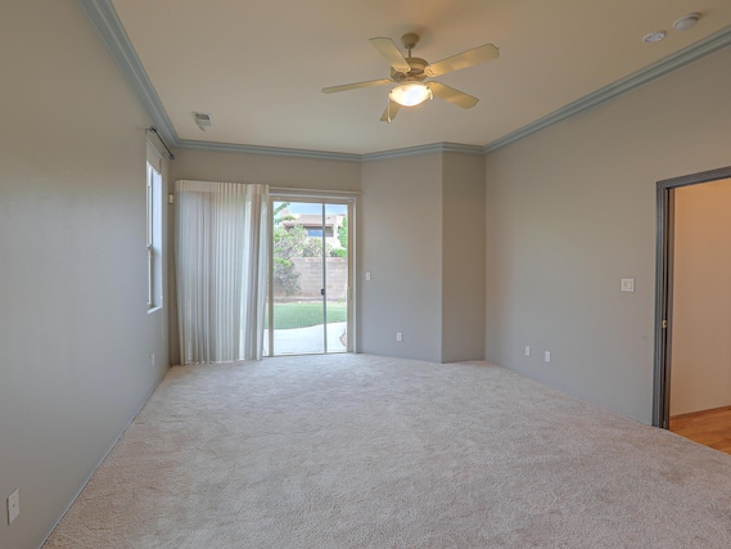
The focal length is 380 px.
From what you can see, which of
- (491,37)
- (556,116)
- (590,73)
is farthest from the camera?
(556,116)

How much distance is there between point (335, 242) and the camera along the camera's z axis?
548cm

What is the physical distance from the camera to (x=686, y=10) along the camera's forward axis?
240 centimetres

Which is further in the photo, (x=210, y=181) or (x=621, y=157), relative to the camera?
(x=210, y=181)

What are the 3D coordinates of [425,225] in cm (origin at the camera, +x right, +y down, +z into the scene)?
(81, -66, 516)

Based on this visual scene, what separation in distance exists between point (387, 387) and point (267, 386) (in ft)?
4.21

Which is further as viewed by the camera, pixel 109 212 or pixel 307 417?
pixel 307 417

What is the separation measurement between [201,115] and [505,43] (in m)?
2.98

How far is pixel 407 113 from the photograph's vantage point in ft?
13.0

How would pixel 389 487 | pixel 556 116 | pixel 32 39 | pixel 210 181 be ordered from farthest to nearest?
pixel 210 181, pixel 556 116, pixel 389 487, pixel 32 39

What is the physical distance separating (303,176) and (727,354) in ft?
16.2

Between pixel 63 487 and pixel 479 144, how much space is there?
523 cm

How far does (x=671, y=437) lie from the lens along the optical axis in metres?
2.97

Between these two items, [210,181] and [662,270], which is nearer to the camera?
[662,270]

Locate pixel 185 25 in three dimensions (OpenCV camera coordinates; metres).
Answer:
(-1.19, -1.64, 2.45)

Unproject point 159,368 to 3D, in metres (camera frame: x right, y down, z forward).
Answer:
(-2.27, 1.03, 4.08)

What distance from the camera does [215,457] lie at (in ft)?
8.42

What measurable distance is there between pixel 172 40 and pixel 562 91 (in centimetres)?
326

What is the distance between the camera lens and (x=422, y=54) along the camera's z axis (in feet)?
9.42

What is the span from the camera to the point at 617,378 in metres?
3.47

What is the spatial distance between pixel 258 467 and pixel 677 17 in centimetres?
391

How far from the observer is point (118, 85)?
274 cm

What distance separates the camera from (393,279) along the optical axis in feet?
17.5
